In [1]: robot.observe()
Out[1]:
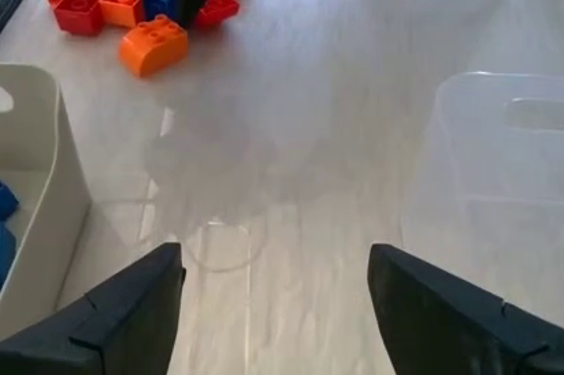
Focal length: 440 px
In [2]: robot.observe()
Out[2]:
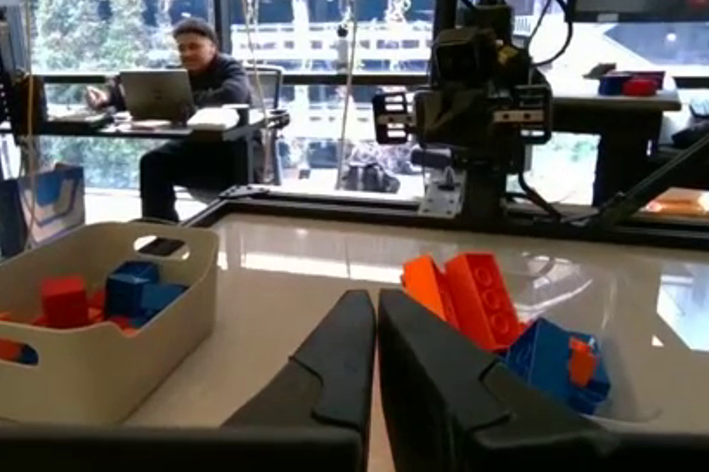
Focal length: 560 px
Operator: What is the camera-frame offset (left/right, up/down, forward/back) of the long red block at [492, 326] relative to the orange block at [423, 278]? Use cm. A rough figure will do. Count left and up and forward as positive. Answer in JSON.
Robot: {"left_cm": -4, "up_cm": -3, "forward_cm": -1}
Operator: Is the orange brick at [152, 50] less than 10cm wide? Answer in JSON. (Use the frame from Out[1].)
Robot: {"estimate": true}
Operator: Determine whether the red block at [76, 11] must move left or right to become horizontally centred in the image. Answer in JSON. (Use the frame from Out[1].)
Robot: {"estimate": "right"}
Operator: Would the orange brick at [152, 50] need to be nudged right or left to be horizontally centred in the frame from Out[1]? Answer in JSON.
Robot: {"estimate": "right"}
